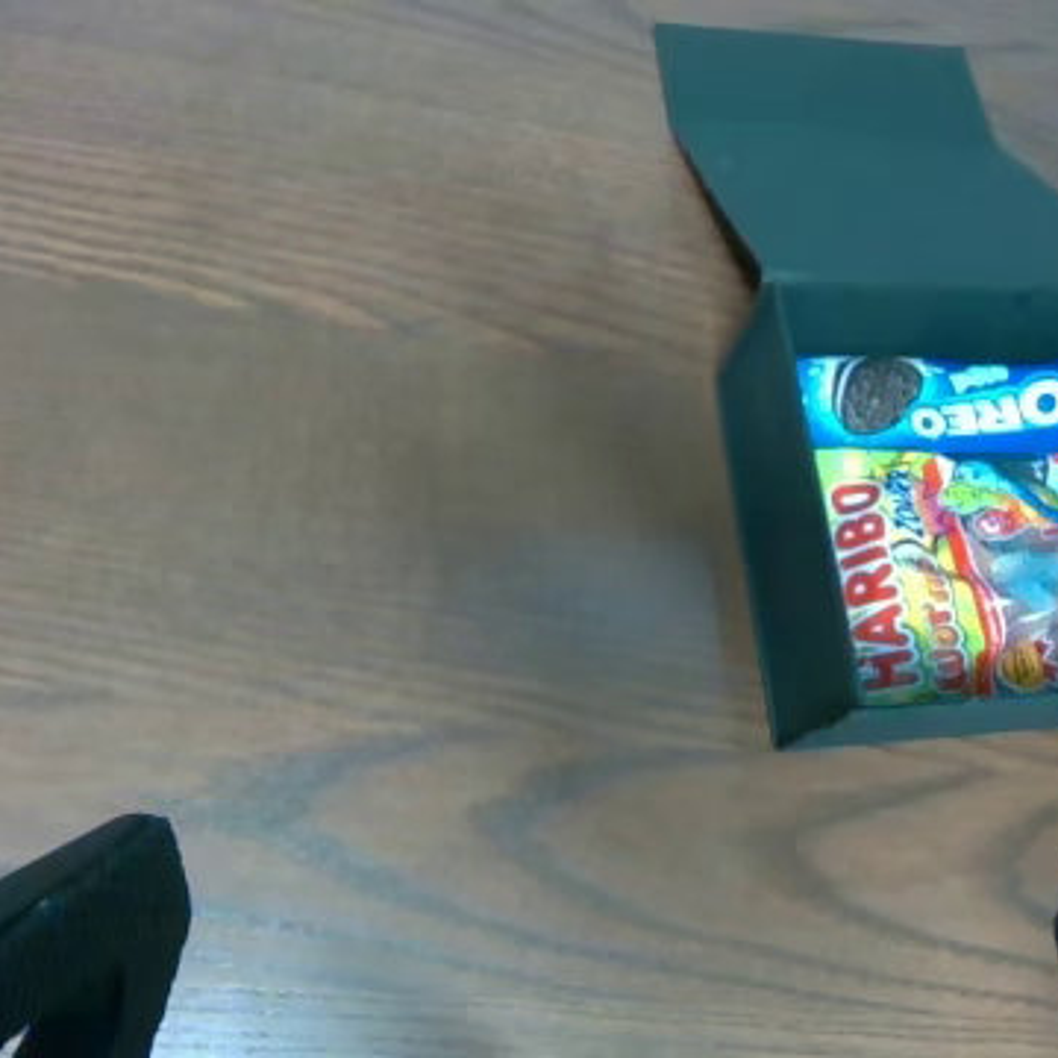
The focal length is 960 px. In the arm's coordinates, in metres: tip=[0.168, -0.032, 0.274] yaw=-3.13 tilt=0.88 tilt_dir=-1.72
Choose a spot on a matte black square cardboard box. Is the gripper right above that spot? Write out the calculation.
Matte black square cardboard box: at (912, 248)
Where the gripper would land: (466, 922)
Gap right in the image ≈ 0.183 m
Gap up in the image ≈ 0.292 m
Image right, in the arm's axes = (cos(yaw), sin(yaw)) = (cos(-3.13), sin(-3.13)) = (-1.000, -0.012)
Image up, in the arm's axes = (-sin(yaw), cos(yaw)) = (0.012, -1.000)
Move = gap right · image right + gap up · image up = 0.183 · (-1.000, -0.012) + 0.292 · (0.012, -1.000) = (-0.179, -0.294) m
New position = tip + move = (0.168, -0.032) + (-0.179, -0.294) = (-0.011, -0.326) m
Length of the move = √((-0.179)² + (-0.294)²) = 0.344 m
Lined up (within 0.02 m)? 0.344 ≥ 0.02, so no
